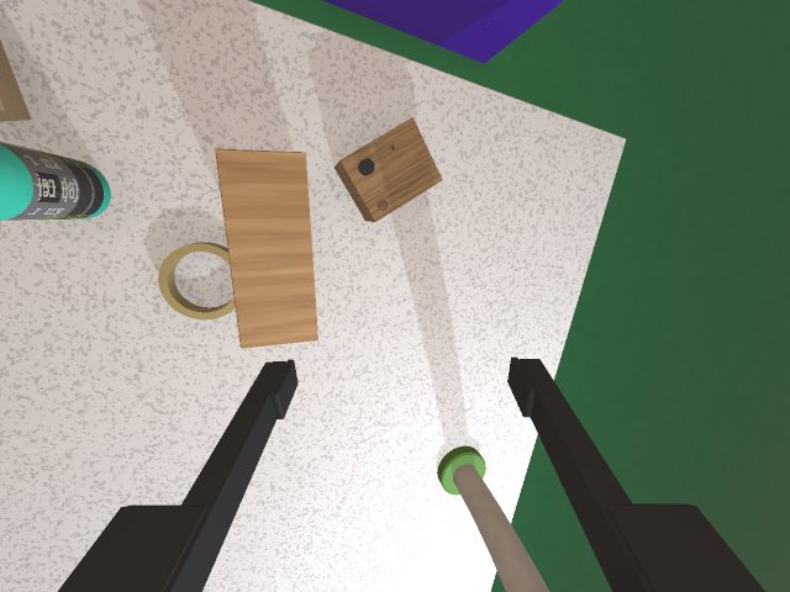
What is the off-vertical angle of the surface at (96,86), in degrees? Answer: 90
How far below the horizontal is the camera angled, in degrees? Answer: 69
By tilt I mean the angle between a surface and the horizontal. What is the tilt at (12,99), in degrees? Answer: 90
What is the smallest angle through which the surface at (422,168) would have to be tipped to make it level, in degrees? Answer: 0
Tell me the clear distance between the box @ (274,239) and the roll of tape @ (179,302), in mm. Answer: 17
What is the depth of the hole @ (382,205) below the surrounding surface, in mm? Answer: 7
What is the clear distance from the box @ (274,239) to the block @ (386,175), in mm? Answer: 43
